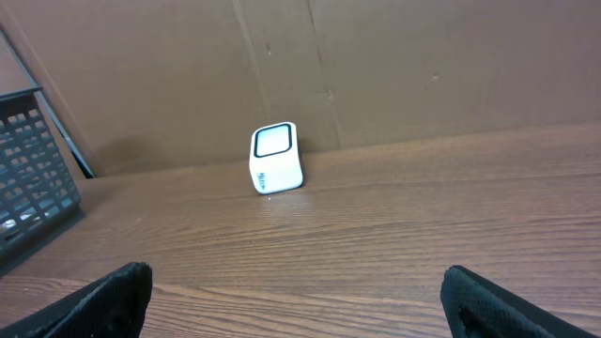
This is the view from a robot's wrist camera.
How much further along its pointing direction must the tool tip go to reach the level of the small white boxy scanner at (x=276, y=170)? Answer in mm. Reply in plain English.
In the pointing direction, the distance still to close between the jaws and the small white boxy scanner at (x=276, y=170) is 410 mm.

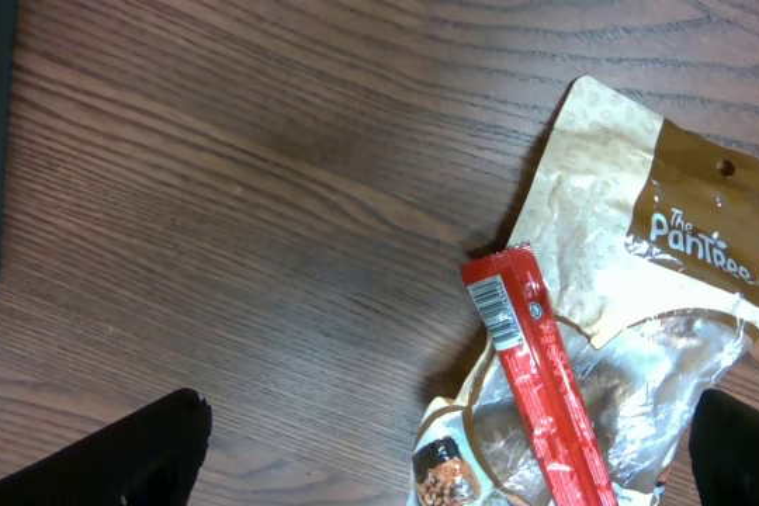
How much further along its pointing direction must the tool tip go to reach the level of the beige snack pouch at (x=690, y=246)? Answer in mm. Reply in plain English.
In the pointing direction, the distance still to close between the jaws and the beige snack pouch at (x=690, y=246) is 104 mm.

